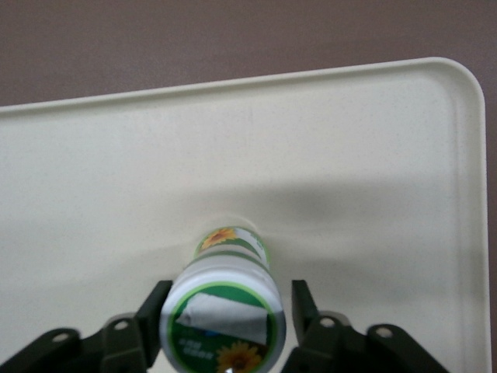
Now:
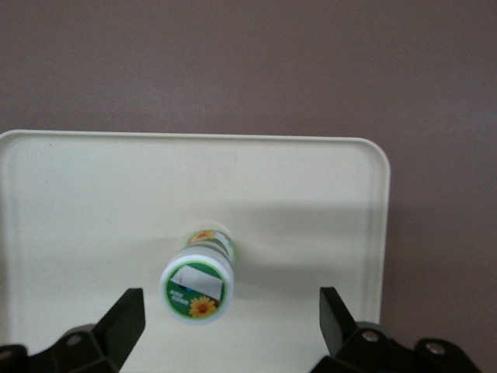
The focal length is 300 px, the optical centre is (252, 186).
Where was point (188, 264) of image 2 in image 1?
[203, 290]
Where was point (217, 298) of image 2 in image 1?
[262, 340]
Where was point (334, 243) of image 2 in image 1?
[409, 221]
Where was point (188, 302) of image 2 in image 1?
[212, 355]
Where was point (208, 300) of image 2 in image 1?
[247, 346]
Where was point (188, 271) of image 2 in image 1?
[205, 302]
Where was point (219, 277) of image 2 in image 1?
[260, 304]
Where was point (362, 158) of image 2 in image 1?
[436, 90]
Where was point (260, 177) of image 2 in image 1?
[290, 140]
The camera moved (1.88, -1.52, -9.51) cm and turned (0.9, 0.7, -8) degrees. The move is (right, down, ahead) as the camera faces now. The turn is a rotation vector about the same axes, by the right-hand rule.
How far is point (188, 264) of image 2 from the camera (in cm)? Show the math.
Same point in image 1: (203, 290)
Lens distortion: small
With the camera's turn undone = (203, 290) rotated by (-0.9, -0.7, 8) degrees = (185, 287)
Parallax in y = 287 − 264 = 23 px
Pixels from centre = 287 − 186 = 101 px
Depth = (focal length × move down − pixels from centre × move ahead) ÷ parallax = (300 × (-1.52) − 101 × (-9.51)) ÷ 23 = (-456 − (-960.51)) ÷ 23 = 504.51 ÷ 23 = 21.9 cm
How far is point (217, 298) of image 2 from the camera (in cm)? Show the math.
Same point in image 1: (262, 340)
Lens distortion: small
With the camera's turn undone = (262, 340) rotated by (-0.9, -0.7, 8) degrees = (236, 346)
Parallax in y = 346 − 298 = 48 px
Pixels from centre = 346 − 186 = 160 px
Depth = (focal length × move down − pixels from centre × move ahead) ÷ parallax = (300 × (-1.52) − 160 × (-9.51)) ÷ 48 = (-456 − (-1521.6)) ÷ 48 = 1065.6 ÷ 48 = 22.2 cm
